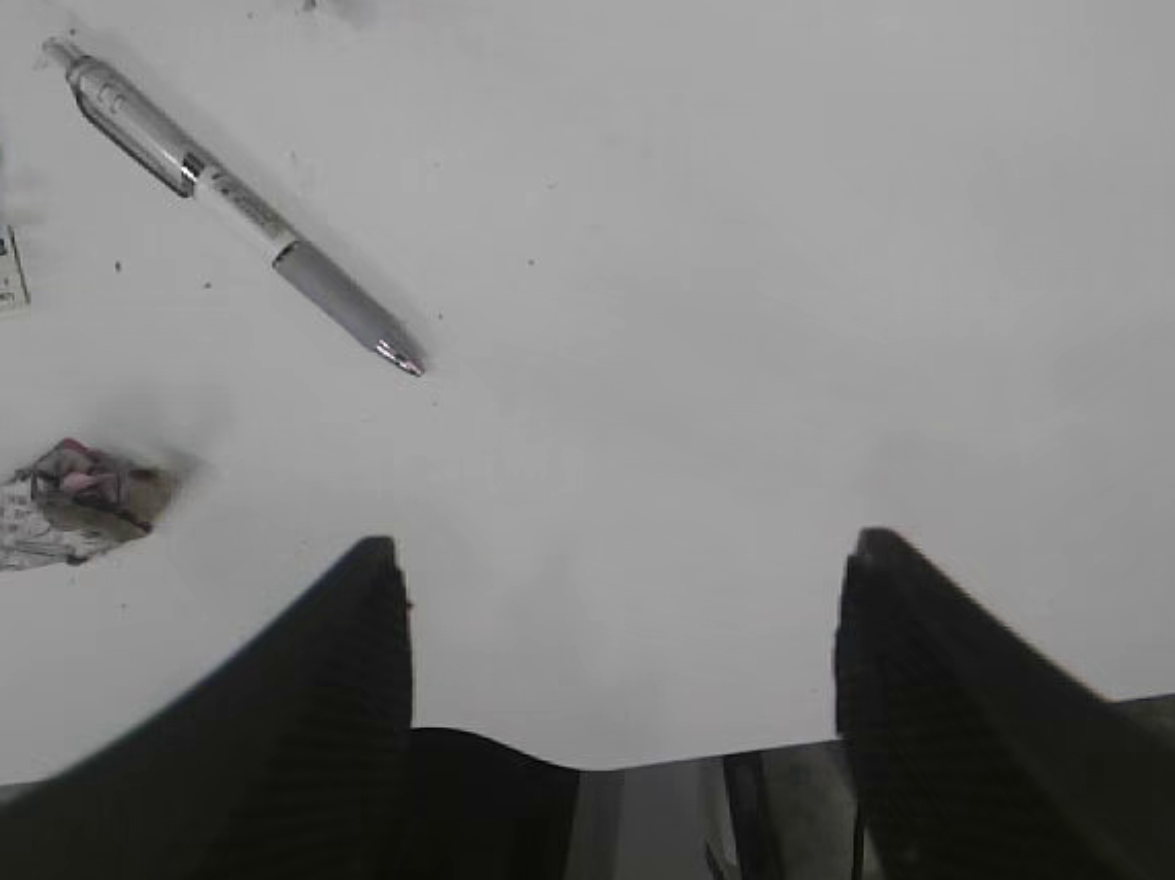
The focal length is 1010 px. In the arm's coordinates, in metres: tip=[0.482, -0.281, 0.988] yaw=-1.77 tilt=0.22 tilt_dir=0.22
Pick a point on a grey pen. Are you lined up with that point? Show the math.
Grey pen: at (118, 110)
Where the gripper would land: (663, 288)
Offset right in the picture: about -0.165 m
Offset up in the picture: about 0.052 m
Picture right, in the arm's axes = (cos(yaw), sin(yaw)) = (cos(-1.77), sin(-1.77)) = (-0.198, -0.980)
Picture up, in the arm's axes = (-sin(yaw), cos(yaw)) = (0.980, -0.198)
Move = offset right * picture right + offset up * picture up = -0.165 * (-0.198, -0.980) + 0.052 * (0.980, -0.198) = (0.084, 0.151) m
Goal = tip + move = (0.482, -0.281) + (0.084, 0.151) = (0.566, -0.130) m
Length of the move = sqrt(0.084^2 + 0.151^2) = 0.173 m
Lined up (within 0.02 m)? 0.173 >= 0.02, so no
